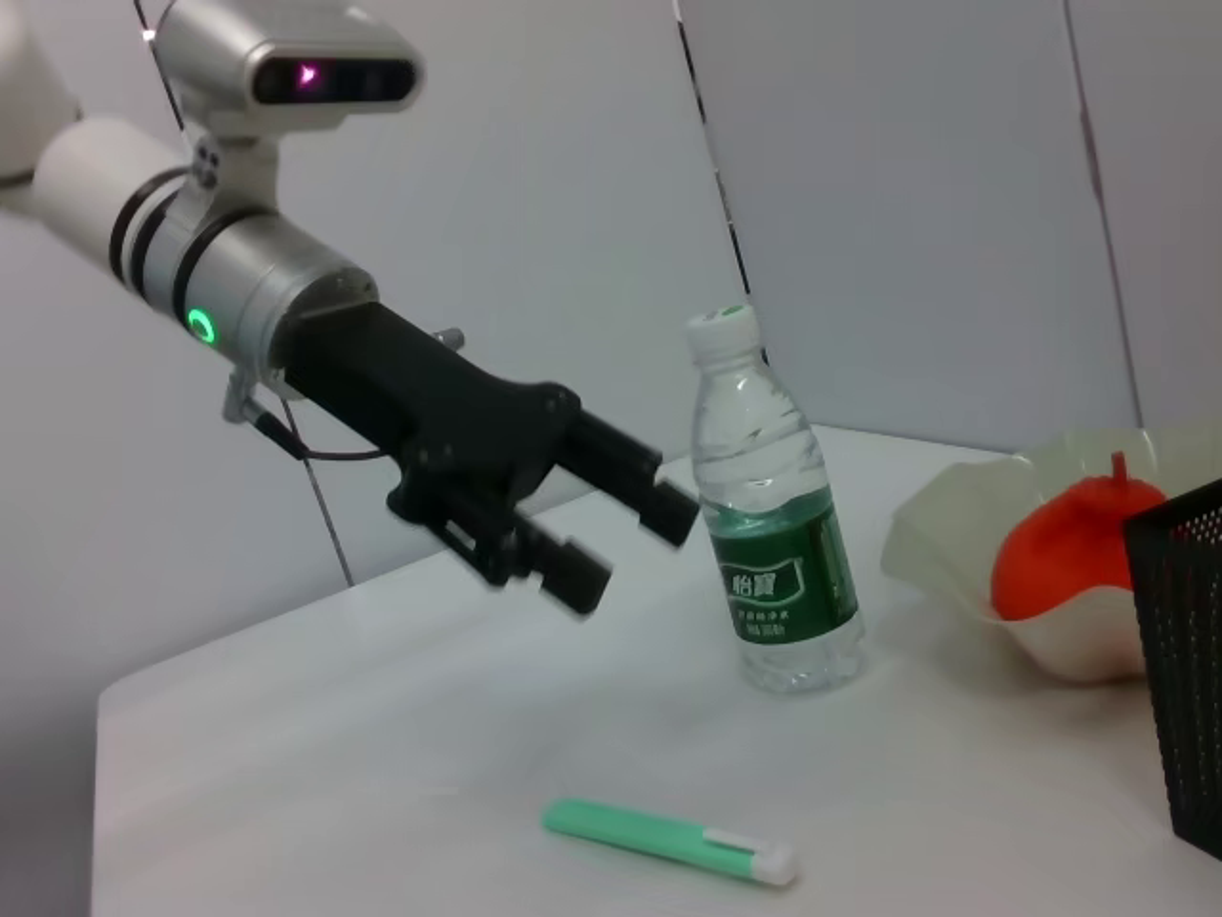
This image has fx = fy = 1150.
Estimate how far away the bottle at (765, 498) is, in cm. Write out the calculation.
Actual size ≈ 17.9 cm
Edge pixels: (721, 312), (812, 689)
Size in pixels = √((812 − 721)² + (689 − 312)²) = 388 px
Distance = focal length × actual size ÷ size in pixels = 1150 × 17.9 ÷ 388 = 53.1 cm
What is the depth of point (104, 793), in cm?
66.2
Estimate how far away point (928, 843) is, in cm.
41.2
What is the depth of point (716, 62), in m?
0.953
